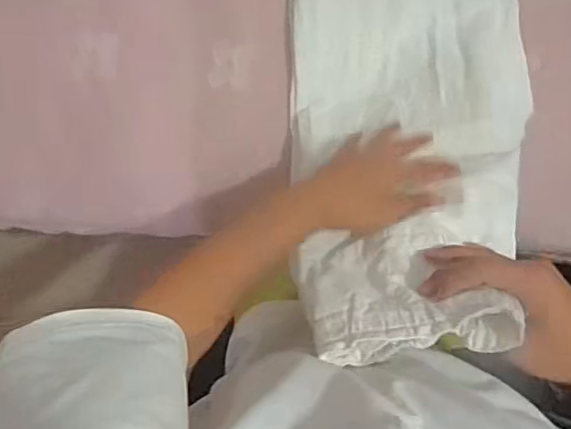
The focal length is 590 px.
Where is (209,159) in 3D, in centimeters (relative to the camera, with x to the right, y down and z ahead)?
(-10.3, -7.5, 78.1)

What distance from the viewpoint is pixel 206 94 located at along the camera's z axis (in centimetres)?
75.9

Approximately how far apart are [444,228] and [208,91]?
0.367 m

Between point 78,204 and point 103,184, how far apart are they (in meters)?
0.054

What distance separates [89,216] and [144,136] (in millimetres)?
154

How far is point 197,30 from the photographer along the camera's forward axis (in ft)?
2.459

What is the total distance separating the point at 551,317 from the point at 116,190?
579 millimetres

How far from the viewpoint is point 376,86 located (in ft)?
2.392

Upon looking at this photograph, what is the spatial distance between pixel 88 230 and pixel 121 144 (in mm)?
149

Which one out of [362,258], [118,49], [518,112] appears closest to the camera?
[362,258]

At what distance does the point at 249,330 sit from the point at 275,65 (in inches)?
13.68

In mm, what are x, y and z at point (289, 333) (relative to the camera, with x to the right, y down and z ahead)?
(3, 104, 532)

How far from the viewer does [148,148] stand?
77.8 cm

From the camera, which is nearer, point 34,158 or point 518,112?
point 518,112

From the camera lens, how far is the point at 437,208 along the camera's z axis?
557 mm

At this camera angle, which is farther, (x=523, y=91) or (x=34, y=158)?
(x=34, y=158)

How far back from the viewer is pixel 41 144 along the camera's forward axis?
0.797m

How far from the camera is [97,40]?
733mm

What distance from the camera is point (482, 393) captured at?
414 mm

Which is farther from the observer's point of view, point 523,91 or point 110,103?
point 110,103

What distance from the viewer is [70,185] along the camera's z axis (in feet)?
2.693

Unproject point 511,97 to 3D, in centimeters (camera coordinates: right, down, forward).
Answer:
(25.2, -13.3, 67.2)

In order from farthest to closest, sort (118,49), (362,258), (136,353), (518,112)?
(118,49) > (518,112) > (362,258) > (136,353)
